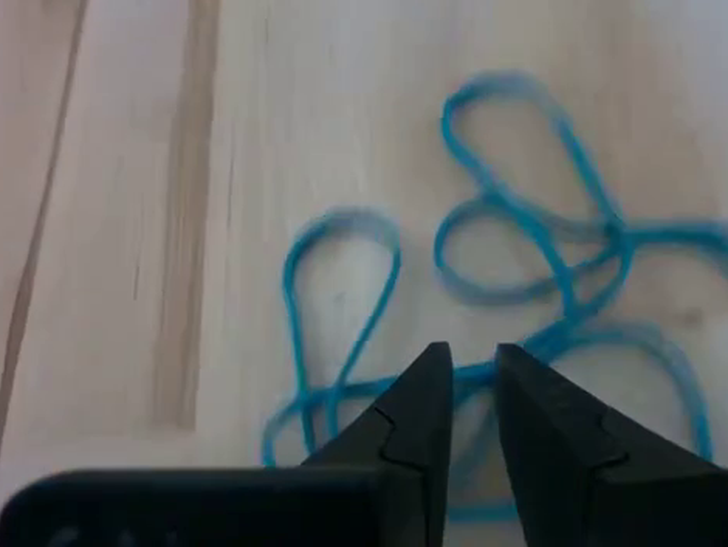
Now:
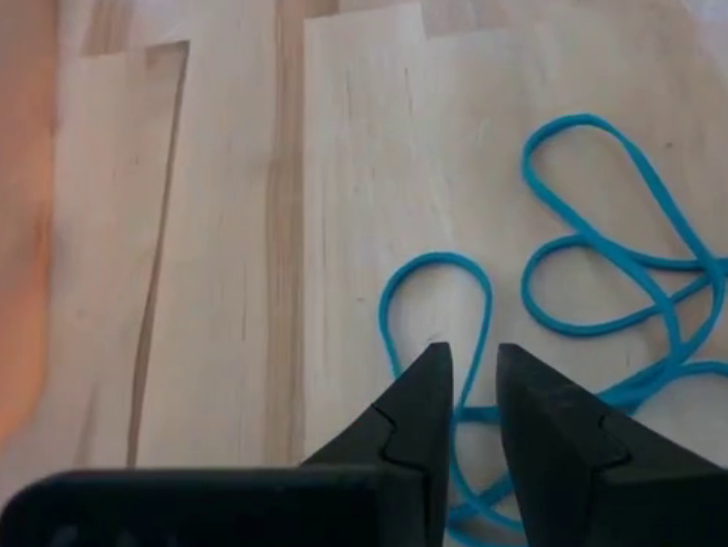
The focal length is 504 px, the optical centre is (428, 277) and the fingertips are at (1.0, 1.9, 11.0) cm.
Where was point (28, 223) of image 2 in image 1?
out of view
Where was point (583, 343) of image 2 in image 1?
[490, 305]
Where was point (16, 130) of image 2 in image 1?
out of view
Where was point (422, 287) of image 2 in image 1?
[331, 248]
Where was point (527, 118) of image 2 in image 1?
[453, 71]
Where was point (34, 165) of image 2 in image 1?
out of view
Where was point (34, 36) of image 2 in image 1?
out of view
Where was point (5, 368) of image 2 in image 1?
out of view
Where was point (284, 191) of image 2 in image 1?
[190, 133]
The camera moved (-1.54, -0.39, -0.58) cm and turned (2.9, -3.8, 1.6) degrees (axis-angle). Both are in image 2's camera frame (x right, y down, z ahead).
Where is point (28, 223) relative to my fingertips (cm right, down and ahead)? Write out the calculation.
In image 1: out of view, so can't triangulate
Depth ≈ 14.7 cm
Right of the camera ≈ -11.9 cm
Down from the camera ≈ -1.6 cm
From the fingertips = (right, down, depth) - fingertips = (-11.9, -1.6, 14.7) - (1.0, 1.9, 11.0) = (-12.9, -3.5, 3.7) cm
Is that point where the fingertips would close? no
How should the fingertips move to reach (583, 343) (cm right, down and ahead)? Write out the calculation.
In image 1: (490, 305)
Lens distortion: small
Without the rotation = (490, 305) rotated by (-2.9, 3.8, -1.6) degrees = (526, 329)
Parallax in x = 526 - 583 = -57 px
Pixels from centre = 526 - 428 = 98 px
Depth = (focal length × move right - pixels from centre × move ahead) / parallax = (504 × (-1.54) - 98 × (-0.58)) / (-57) = (-776.16 - (-56.84)) / (-57) = -719.32 / (-57) = 12.6 cm
Right of the camera = (x - centre x) × depth / focal length = (583 - 428) × 12.6 / 504 = 3.9 cm
Down from the camera = (y - centre y) × depth / focal length = (343 - 277) × 12.6 / 504 = 1.7 cm
From the fingertips = (right, down, depth) - fingertips = (3.9, 1.7, 12.6) - (1.0, 1.9, 11.0) = (2.9, -0.2, 1.6) cm
Is that point where the fingertips would close? no
